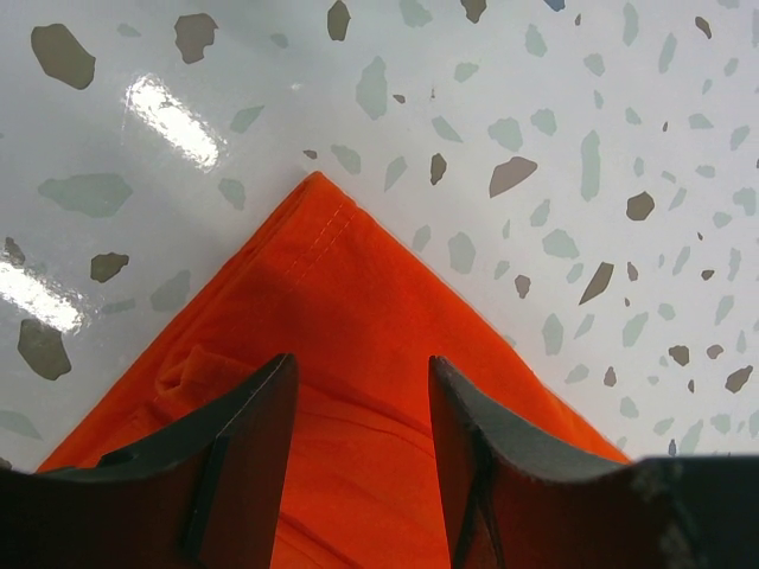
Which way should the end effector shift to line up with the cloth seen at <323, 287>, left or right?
left

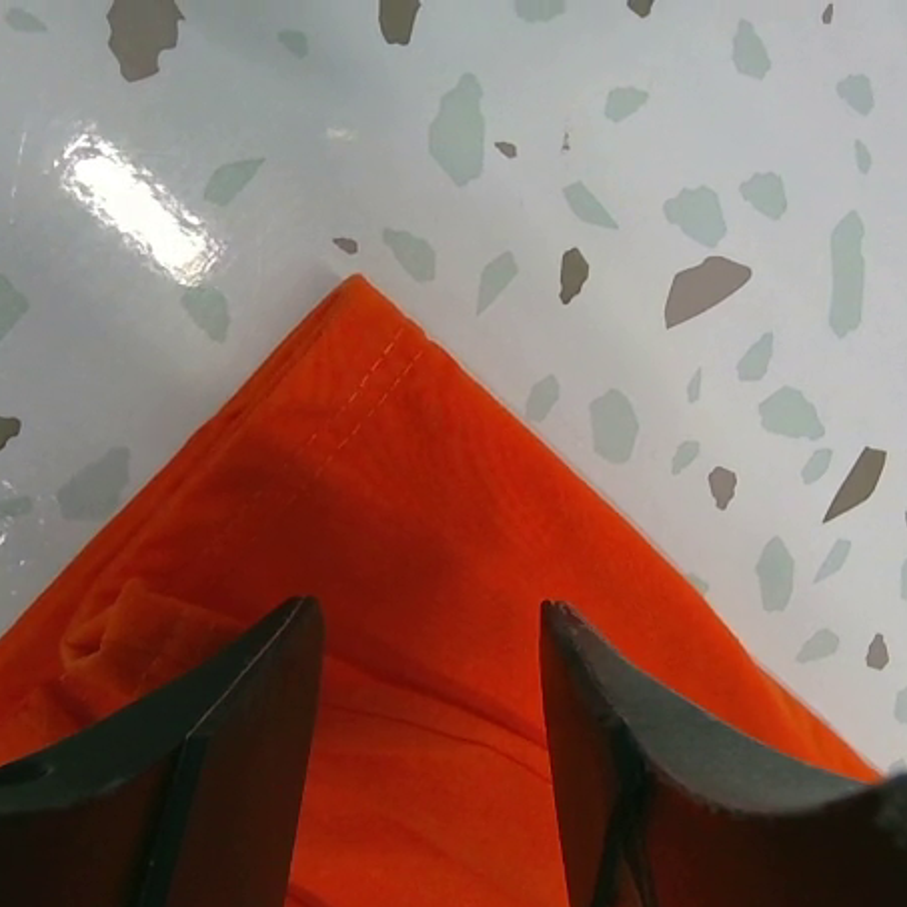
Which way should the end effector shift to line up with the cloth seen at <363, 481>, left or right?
left

